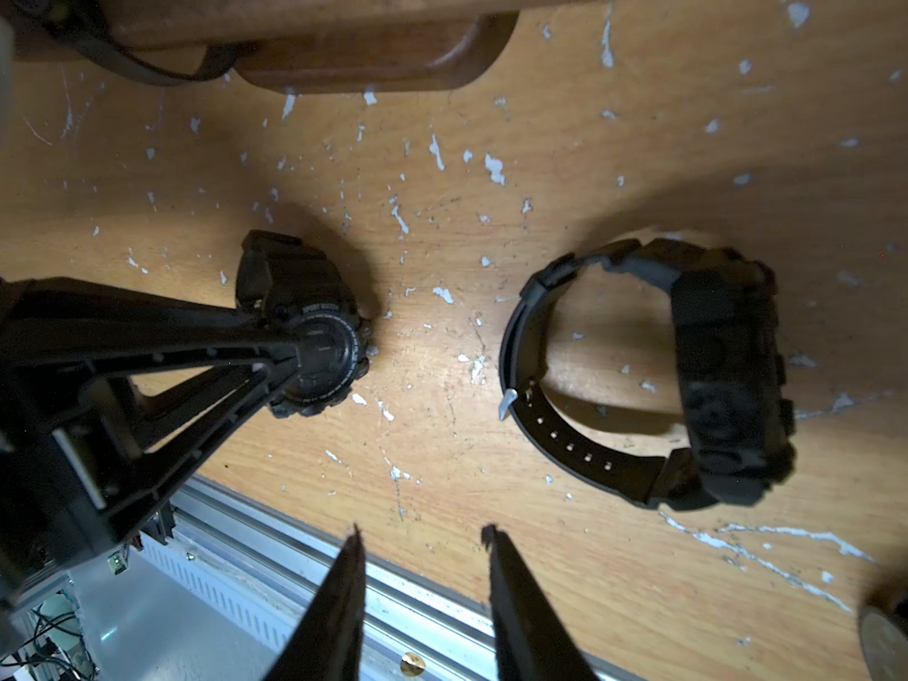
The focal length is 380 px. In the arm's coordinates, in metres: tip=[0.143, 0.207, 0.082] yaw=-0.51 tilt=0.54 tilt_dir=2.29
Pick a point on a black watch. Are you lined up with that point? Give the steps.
Black watch: pixel (730, 365)
Going straight down, the gripper lands at: (510, 417)
Error right in the image ≈ 0.056 m
Error up in the image ≈ 0.049 m
Image right, in the arm's axes = (cos(yaw), sin(yaw)) = (cos(-0.51), sin(-0.51)) = (0.873, -0.488)
Image up, in the arm's axes = (-sin(yaw), cos(yaw)) = (0.488, 0.873)
Move = error right × image right + error up × image up = 0.056 × (0.873, -0.488) + 0.049 × (0.488, 0.873) = (0.073, 0.015) m
Target = tip + move = (0.143, 0.207) + (0.073, 0.015) = (0.216, 0.222) m
Distance to move = √(0.073² + 0.015²) = 0.075 m
Lined up (within 0.02 m)? 0.075 ≥ 0.02, so no
